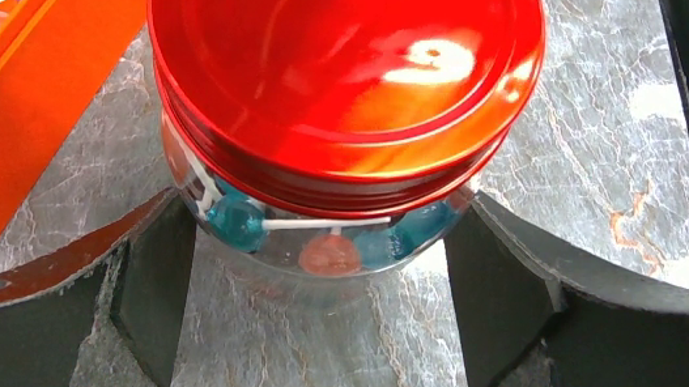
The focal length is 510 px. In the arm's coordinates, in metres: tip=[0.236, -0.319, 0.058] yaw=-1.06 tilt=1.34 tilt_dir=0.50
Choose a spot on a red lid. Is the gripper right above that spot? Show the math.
Red lid: at (347, 26)
Where the gripper would land: (322, 190)
Error right in the picture ≈ 0.002 m
Error up in the picture ≈ -0.002 m
Picture right, in the arm's axes = (cos(yaw), sin(yaw)) = (cos(-1.06), sin(-1.06)) = (0.489, -0.872)
Picture up, in the arm's axes = (-sin(yaw), cos(yaw)) = (0.872, 0.489)
Move = error right × picture right + error up × picture up = 0.002 × (0.489, -0.872) + (-0.002) × (0.872, 0.489) = (-0.001, -0.003) m
Target = tip + move = (0.236, -0.319) + (-0.001, -0.003) = (0.235, -0.322) m
Distance to move = √((-0.001)² + (-0.003)²) = 0.003 m
Lined up (within 0.02 m)? 0.003 < 0.02, so yes
